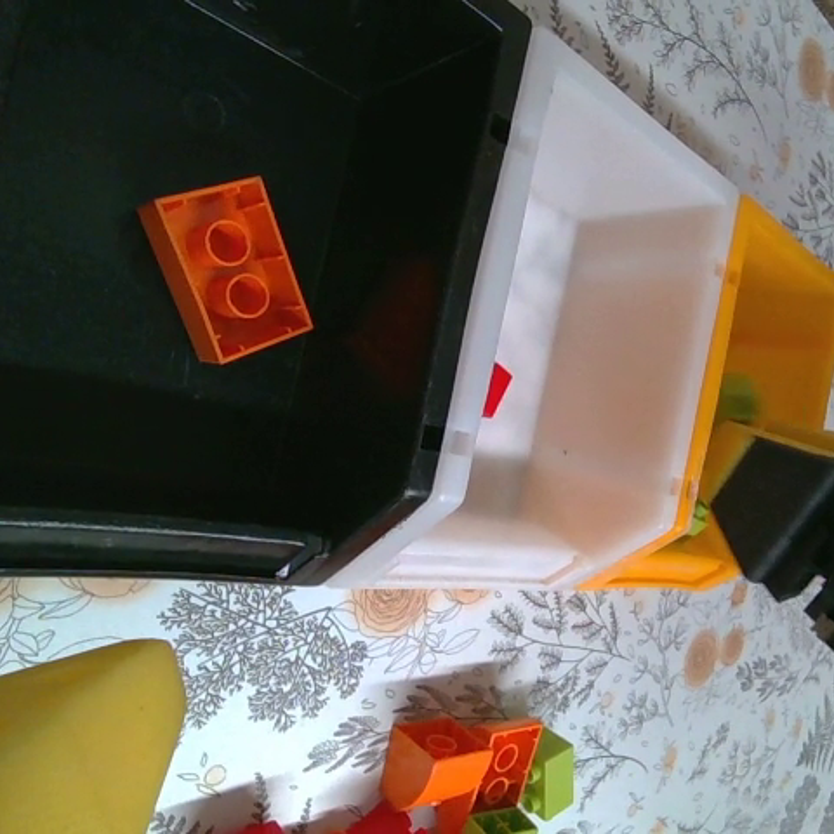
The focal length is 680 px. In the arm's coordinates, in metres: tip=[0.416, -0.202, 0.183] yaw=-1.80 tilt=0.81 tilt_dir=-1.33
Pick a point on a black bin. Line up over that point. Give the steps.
Black bin: at (105, 452)
Where the gripper would land: (207, 511)
Error right in the picture ≈ -0.015 m
Error up in the picture ≈ 0.013 m
Picture right, in the arm's axes = (cos(yaw), sin(yaw)) = (cos(-1.80), sin(-1.80)) = (-0.227, -0.974)
Picture up, in the arm's axes = (-sin(yaw), cos(yaw)) = (0.974, -0.227)
Move = error right * picture right + error up * picture up = -0.015 * (-0.227, -0.974) + 0.013 * (0.974, -0.227) = (0.016, 0.012) m
Goal = tip + move = (0.416, -0.202) + (0.016, 0.012) = (0.432, -0.190) m
Length of the move = sqrt(0.016^2 + 0.012^2) = 0.02000 m
Lined up already (within 0.02 m)? 0.02000 >= 0.02, so no
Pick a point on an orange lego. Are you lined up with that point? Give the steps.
Orange lego: at (212, 235)
Where the gripper would land: (207, 511)
Error right in the picture ≈ 0.013 m
Error up in the picture ≈ 0.076 m
Picture right, in the arm's axes = (cos(yaw), sin(yaw)) = (cos(-1.80), sin(-1.80)) = (-0.227, -0.974)
Picture up, in the arm's axes = (-sin(yaw), cos(yaw)) = (0.974, -0.227)
Move = error right * picture right + error up * picture up = 0.013 * (-0.227, -0.974) + 0.076 * (0.974, -0.227) = (0.071, -0.030) m
Goal = tip + move = (0.416, -0.202) + (0.071, -0.030) = (0.487, -0.232) m
Length of the move = sqrt(0.071^2 + (-0.030)^2) = 0.077 m
Lined up (within 0.02 m)? 0.077 >= 0.02, so no
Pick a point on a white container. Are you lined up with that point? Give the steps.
White container: at (614, 218)
Where the gripper would land: (207, 511)
Error right in the picture ≈ 0.188 m
Error up in the picture ≈ 0.097 m
Picture right, in the arm's axes = (cos(yaw), sin(yaw)) = (cos(-1.80), sin(-1.80)) = (-0.227, -0.974)
Picture up, in the arm's axes = (-sin(yaw), cos(yaw)) = (0.974, -0.227)
Move = error right * picture right + error up * picture up = 0.188 * (-0.227, -0.974) + 0.097 * (0.974, -0.227) = (0.052, -0.205) m
Goal = tip + move = (0.416, -0.202) + (0.052, -0.205) = (0.468, -0.407) m
Length of the move = sqrt(0.052^2 + (-0.205)^2) = 0.211 m
Lined up (within 0.02 m)? 0.211 >= 0.02, so no
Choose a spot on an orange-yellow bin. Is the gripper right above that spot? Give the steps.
Orange-yellow bin: at (781, 311)
Where the gripper would land: (207, 511)
Error right in the picture ≈ 0.299 m
Error up in the picture ≈ 0.056 m
Picture right, in the arm's axes = (cos(yaw), sin(yaw)) = (cos(-1.80), sin(-1.80)) = (-0.227, -0.974)
Picture up, in the arm's axes = (-sin(yaw), cos(yaw)) = (0.974, -0.227)
Move = error right * picture right + error up * picture up = 0.299 * (-0.227, -0.974) + 0.056 * (0.974, -0.227) = (-0.013, -0.304) m
Goal = tip + move = (0.416, -0.202) + (-0.013, -0.304) = (0.403, -0.506) m
Length of the move = sqrt((-0.013)^2 + (-0.304)^2) = 0.304 m
Lined up (within 0.02 m)? 0.304 >= 0.02, so no
